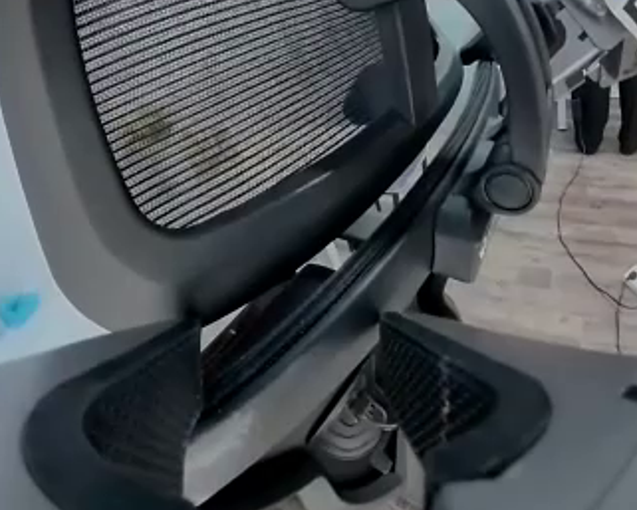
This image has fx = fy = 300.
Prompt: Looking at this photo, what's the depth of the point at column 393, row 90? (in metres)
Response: 0.114 metres

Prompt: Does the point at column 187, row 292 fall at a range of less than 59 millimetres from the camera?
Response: no

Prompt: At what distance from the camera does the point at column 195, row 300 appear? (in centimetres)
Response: 9.8 centimetres

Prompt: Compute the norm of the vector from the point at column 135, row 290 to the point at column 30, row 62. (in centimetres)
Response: 8.1 centimetres

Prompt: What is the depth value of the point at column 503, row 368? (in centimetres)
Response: 6.4 centimetres

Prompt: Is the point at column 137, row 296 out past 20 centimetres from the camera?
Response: no

